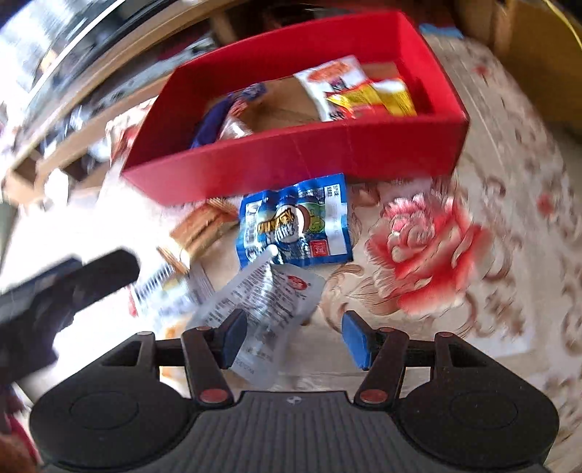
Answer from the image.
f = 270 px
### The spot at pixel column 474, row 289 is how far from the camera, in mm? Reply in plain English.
The spot at pixel column 474, row 289 has a depth from the camera of 158mm.

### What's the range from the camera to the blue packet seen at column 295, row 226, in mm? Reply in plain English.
The camera sees the blue packet seen at column 295, row 226 at a depth of 197mm.

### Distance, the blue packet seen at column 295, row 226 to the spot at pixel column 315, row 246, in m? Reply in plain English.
Going straight from the blue packet seen at column 295, row 226 to the spot at pixel column 315, row 246 covers 0.022m.

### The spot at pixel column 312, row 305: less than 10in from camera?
Yep

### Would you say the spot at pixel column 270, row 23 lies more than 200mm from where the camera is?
Yep

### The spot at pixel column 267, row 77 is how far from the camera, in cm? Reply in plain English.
In this image, the depth of the spot at pixel column 267, row 77 is roughly 28.4cm.

